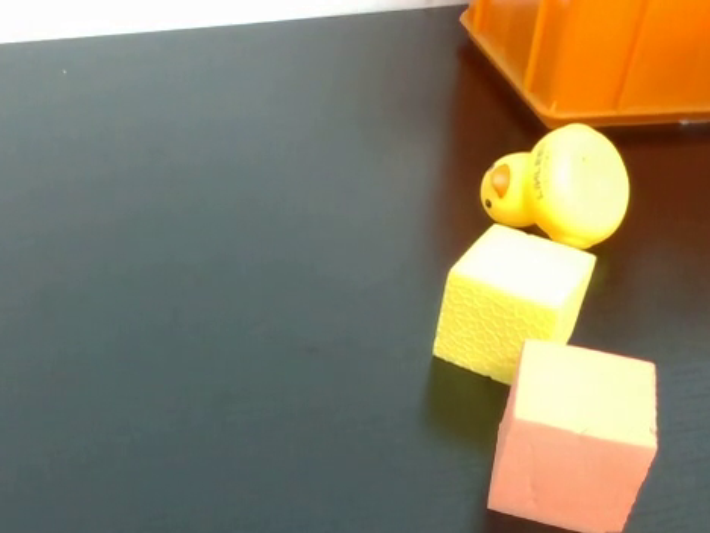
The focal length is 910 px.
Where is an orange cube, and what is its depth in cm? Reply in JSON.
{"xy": [571, 436], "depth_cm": 22.5}
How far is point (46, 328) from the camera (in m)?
0.310
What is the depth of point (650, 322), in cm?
30.7
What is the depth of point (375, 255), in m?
0.340
